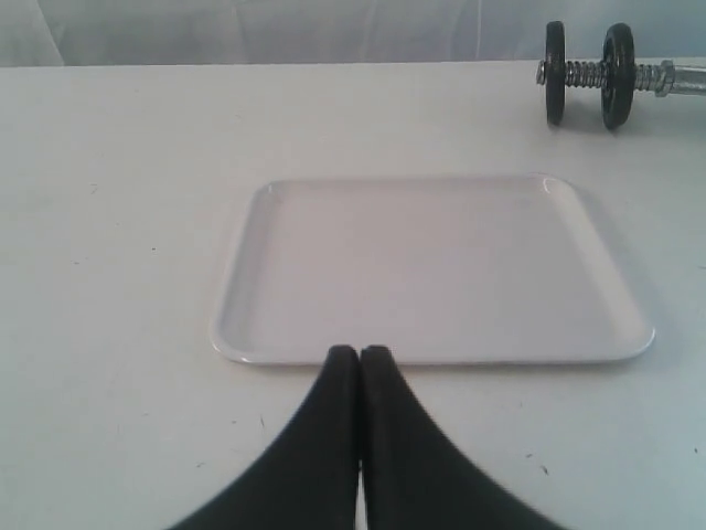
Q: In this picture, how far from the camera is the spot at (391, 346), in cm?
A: Around 31.5 cm.
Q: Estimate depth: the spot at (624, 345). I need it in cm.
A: Around 31.1 cm.
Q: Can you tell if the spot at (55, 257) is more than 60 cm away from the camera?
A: Nope.
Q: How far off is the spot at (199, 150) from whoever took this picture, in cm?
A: Around 52.2 cm.
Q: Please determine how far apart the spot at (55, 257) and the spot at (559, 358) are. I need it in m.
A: Around 0.341 m.
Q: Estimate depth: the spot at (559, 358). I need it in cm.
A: Around 29.8 cm.
